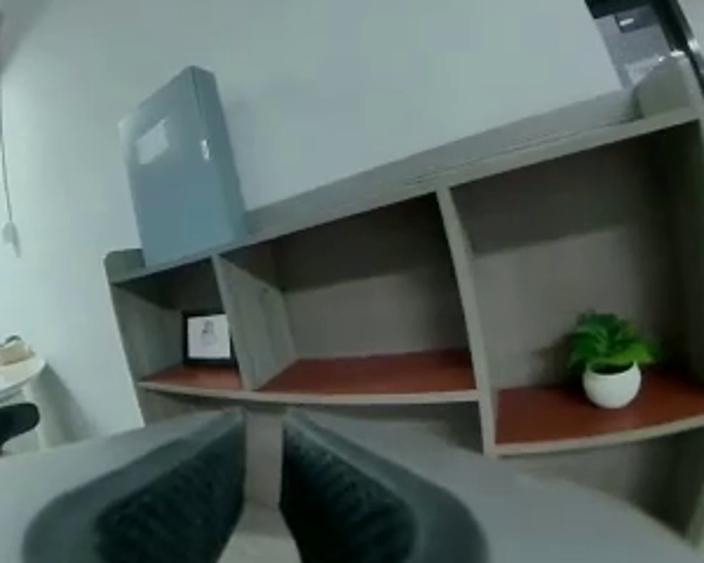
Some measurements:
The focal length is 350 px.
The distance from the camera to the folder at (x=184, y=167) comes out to 21.1 in.
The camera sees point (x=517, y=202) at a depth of 17.9 in.
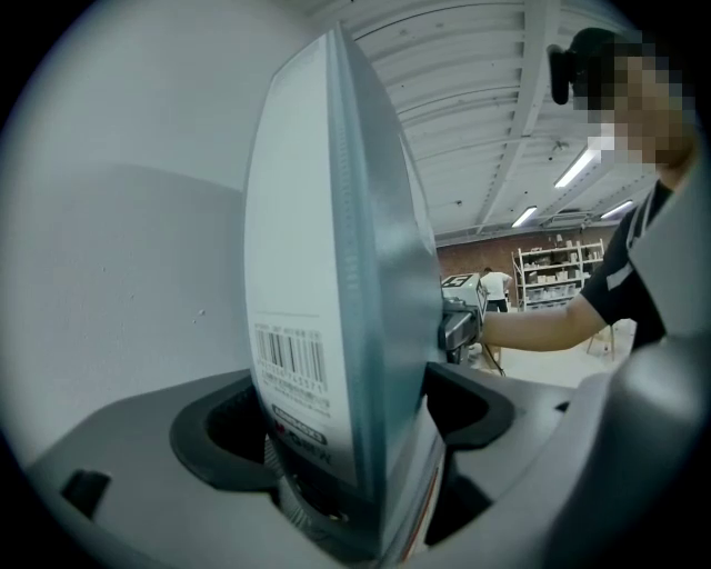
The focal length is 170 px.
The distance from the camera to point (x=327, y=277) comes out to 1.7 in.
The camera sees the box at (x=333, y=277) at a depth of 1.7 in.
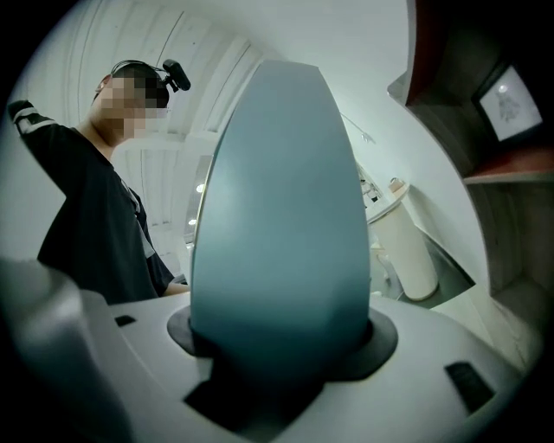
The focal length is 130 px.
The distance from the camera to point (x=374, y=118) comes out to 24.4 in.
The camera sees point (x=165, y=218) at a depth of 91.2 in.
